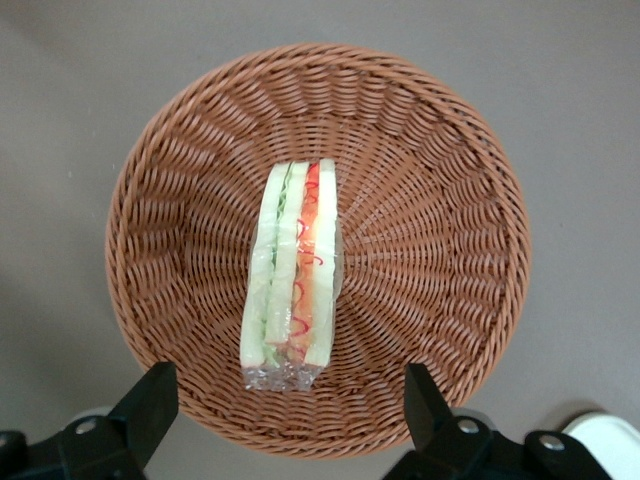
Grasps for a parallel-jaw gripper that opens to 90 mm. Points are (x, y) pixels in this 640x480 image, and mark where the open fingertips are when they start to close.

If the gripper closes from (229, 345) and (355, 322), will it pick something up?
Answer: Yes

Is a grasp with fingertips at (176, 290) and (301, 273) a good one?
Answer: No

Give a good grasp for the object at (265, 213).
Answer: [[219, 314], [362, 287]]

